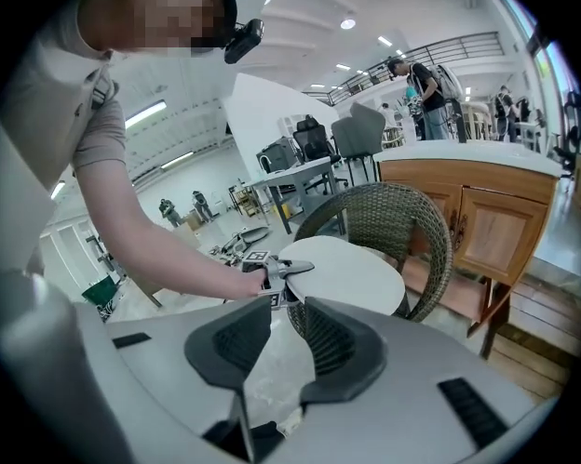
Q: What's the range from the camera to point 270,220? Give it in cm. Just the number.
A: 260.5
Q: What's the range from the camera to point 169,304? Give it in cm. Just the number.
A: 131.6
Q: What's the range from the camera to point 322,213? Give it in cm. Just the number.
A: 61.4
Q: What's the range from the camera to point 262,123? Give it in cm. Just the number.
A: 305.3
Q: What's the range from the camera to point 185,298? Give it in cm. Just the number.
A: 134.1
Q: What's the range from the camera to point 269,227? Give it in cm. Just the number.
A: 233.5
